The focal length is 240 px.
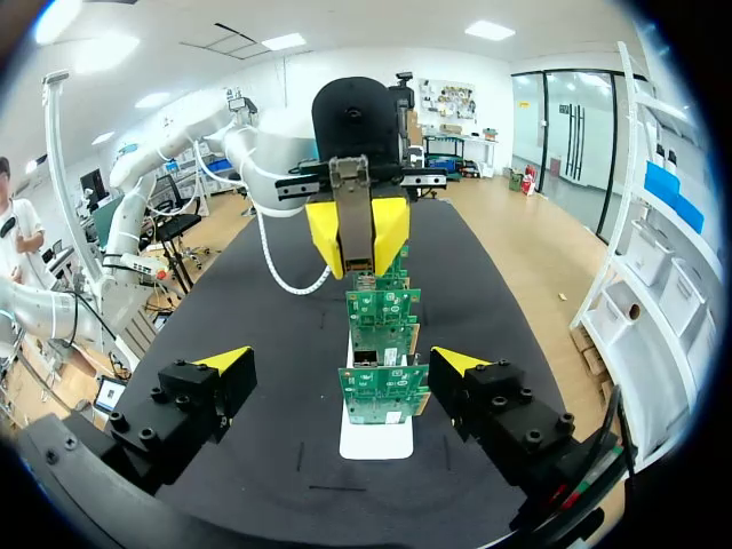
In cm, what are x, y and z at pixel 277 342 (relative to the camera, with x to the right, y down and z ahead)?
(-11.3, 11.7, 34.6)

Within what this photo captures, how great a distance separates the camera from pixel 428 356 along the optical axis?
1.005 ft

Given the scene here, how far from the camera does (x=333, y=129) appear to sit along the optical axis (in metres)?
0.17

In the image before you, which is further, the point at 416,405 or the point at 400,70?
the point at 400,70

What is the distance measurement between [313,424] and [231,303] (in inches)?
11.43

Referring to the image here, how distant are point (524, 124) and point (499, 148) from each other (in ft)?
2.44

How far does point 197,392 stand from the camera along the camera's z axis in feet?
0.19

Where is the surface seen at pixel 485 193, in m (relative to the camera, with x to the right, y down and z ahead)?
(1.898, -1.023, 2.922)

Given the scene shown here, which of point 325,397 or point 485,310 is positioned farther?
point 485,310

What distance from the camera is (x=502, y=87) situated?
2704 mm

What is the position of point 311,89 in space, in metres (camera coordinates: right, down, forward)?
(-0.601, -2.714, 2.951)

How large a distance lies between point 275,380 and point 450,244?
471 mm

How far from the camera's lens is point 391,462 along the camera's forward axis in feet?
0.62

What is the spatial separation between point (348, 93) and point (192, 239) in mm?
3161

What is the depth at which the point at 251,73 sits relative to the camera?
9.202 ft

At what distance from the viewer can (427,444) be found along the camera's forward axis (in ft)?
0.66

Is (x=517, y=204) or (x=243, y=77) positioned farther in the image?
(x=243, y=77)

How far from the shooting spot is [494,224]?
215.2 centimetres

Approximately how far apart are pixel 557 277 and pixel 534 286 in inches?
13.00

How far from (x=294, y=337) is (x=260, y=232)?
0.43 m

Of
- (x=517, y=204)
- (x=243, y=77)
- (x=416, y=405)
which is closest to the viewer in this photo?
(x=416, y=405)

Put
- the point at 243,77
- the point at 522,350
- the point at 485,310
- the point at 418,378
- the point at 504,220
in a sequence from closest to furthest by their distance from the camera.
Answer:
1. the point at 418,378
2. the point at 522,350
3. the point at 485,310
4. the point at 504,220
5. the point at 243,77

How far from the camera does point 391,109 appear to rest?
154 mm
